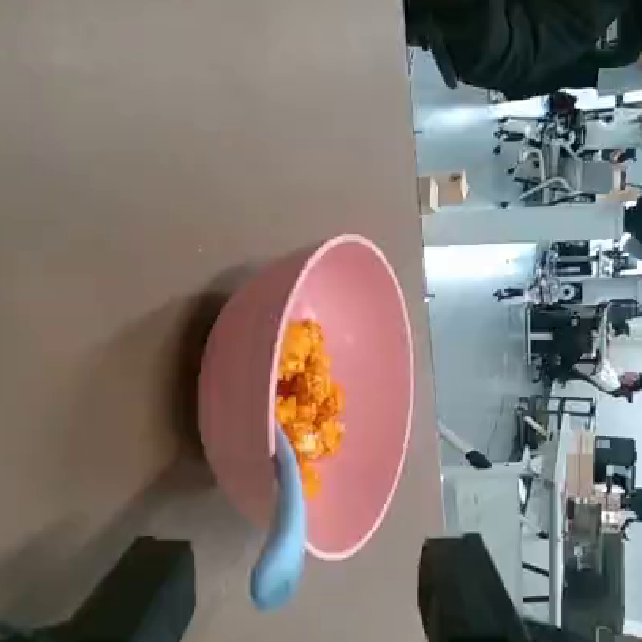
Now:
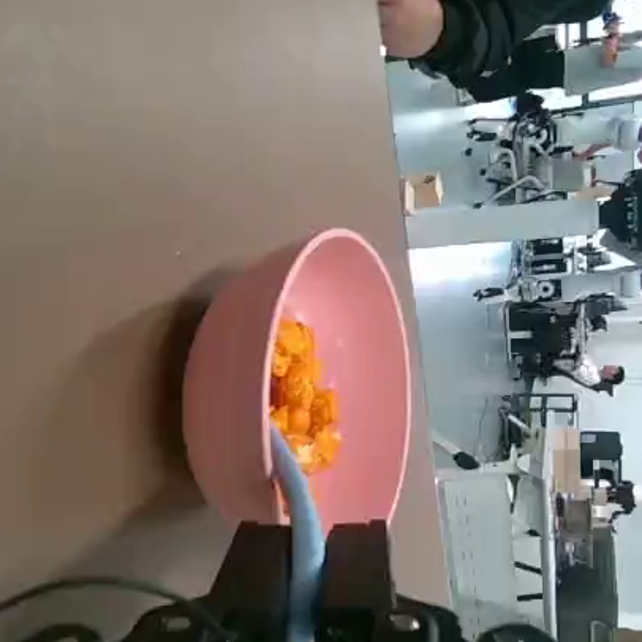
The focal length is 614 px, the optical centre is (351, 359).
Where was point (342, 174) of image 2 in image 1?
[360, 178]
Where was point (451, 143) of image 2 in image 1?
[479, 141]
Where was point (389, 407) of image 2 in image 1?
[392, 402]
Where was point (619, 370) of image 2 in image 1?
[639, 377]
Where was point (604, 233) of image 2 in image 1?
[628, 238]
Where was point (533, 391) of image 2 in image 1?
[551, 393]
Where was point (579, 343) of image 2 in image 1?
[600, 348]
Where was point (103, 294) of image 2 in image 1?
[131, 289]
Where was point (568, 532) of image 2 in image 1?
[577, 536]
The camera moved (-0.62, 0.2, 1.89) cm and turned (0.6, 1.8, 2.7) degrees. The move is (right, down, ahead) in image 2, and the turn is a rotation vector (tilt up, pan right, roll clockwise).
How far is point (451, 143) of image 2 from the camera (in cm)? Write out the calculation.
Match in image 1: (479, 141)
Lens distortion: small
Corrected for the turn = (479, 141) rotated by (-0.6, -1.8, -2.7) degrees = (448, 144)
Shift in x = 448 − 451 = -3 px, too small to triangulate
Estimated depth ≈ 426.6 cm
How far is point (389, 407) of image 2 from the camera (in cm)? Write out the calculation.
Match in image 1: (392, 402)
Lens distortion: small
Corrected for the turn = (392, 402) rotated by (-0.6, -1.8, -2.7) degrees = (375, 407)
Shift in x = 375 − 389 = -14 px
Pixels from centre = 375 − 351 = 24 px
Depth = (focal length × move right − pixels from centre × move ahead) / shift = (614 × (-0.62) − 24 × 1.89) / (-14) = (-380.68 − 45.36) / (-14) = -426.04 / (-14) = 30.4 cm
